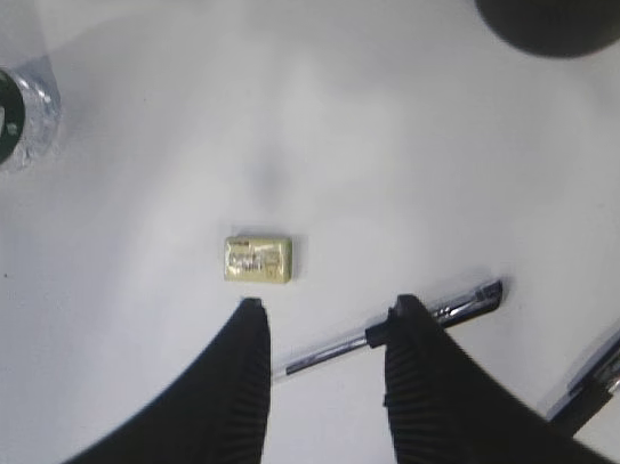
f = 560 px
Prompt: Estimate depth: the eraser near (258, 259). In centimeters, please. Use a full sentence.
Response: From the lens, the eraser near (258, 259) is about 28.9 cm away.

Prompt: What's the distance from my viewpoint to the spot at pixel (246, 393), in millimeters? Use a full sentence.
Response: Relative to the camera, the spot at pixel (246, 393) sits at a depth of 92 mm.

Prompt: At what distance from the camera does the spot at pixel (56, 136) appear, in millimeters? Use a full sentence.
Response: Seen from the camera, the spot at pixel (56, 136) lies at a depth of 313 mm.

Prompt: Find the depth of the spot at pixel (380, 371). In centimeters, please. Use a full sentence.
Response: The spot at pixel (380, 371) has a depth from the camera of 28.7 cm.

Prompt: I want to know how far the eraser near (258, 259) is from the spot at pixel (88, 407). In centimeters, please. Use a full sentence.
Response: The spot at pixel (88, 407) lies at a distance from the eraser near (258, 259) of about 13.4 cm.

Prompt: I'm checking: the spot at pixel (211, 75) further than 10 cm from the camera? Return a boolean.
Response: true

